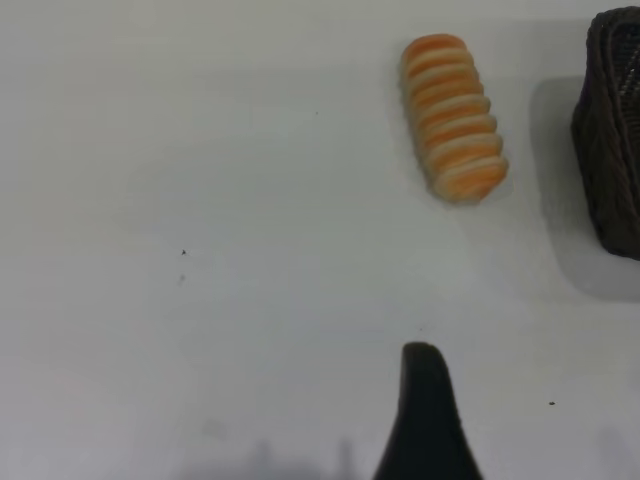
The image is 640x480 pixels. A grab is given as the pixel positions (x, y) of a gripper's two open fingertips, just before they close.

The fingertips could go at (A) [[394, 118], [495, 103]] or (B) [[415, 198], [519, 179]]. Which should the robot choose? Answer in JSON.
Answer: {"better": "A", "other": "off_balance"}

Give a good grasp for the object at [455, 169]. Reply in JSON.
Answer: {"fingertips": [[400, 134], [496, 112]]}

